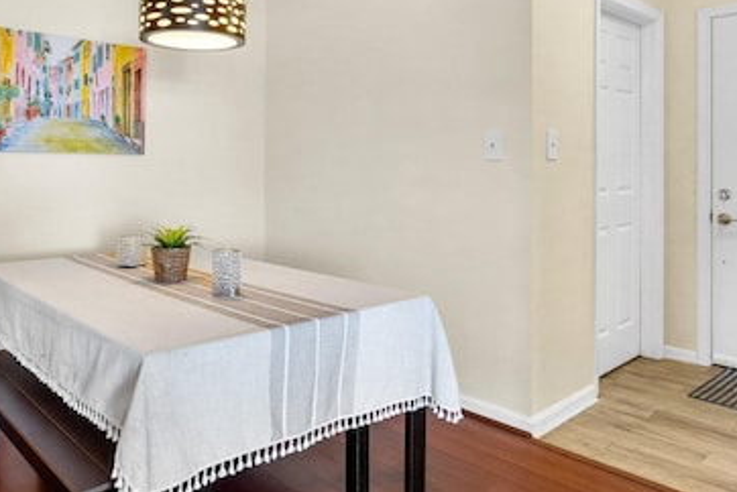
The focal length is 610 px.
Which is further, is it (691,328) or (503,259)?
(691,328)

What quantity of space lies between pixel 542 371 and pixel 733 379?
4.83 feet

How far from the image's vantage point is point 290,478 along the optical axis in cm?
243

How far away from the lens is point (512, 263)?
2.90 metres

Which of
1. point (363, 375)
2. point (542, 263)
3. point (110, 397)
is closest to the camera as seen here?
point (110, 397)

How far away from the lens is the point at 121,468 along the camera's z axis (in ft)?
4.56

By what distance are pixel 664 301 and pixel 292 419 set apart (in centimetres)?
314

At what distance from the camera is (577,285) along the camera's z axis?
10.3ft

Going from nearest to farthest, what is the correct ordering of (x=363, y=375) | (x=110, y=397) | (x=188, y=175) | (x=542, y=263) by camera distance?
(x=110, y=397)
(x=363, y=375)
(x=542, y=263)
(x=188, y=175)

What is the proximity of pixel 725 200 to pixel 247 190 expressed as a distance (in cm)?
289

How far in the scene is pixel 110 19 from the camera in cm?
316

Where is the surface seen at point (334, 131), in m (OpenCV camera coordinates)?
(-0.21, -0.70, 3.65)

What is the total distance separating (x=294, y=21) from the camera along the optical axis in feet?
12.6

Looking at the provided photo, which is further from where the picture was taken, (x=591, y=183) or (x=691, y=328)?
(x=691, y=328)

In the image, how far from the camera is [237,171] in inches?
157

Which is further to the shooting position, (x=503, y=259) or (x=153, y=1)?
(x=503, y=259)

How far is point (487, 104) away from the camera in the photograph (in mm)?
2909

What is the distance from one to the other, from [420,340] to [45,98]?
7.49 feet

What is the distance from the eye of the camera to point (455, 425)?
303 centimetres

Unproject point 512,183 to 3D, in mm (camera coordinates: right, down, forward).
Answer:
(637, -292, 2856)

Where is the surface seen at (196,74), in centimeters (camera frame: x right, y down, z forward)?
(-108, -108, 366)

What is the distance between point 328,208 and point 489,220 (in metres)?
1.13

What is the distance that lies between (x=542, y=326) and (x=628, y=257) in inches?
49.5
